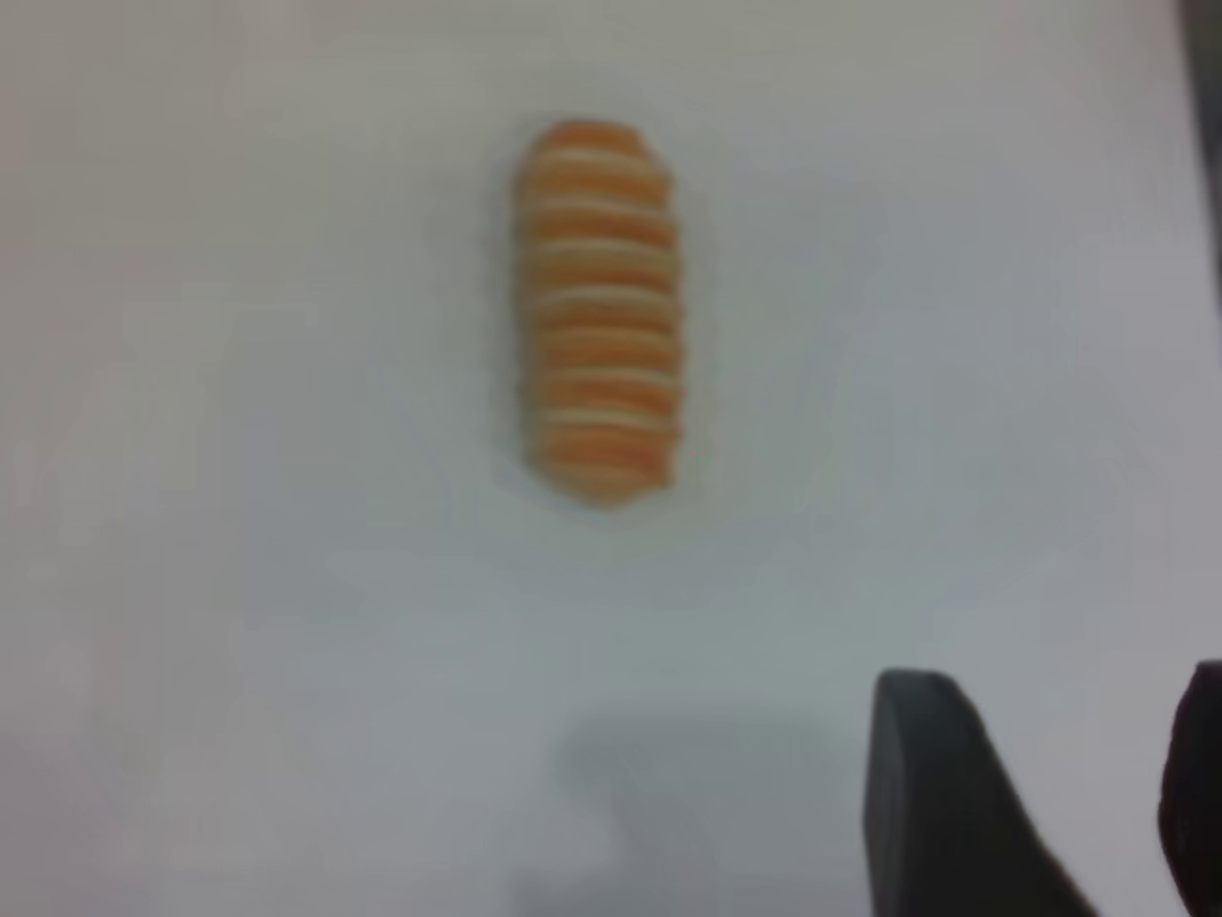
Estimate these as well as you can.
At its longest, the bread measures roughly 15 centimetres.
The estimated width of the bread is 6 centimetres.
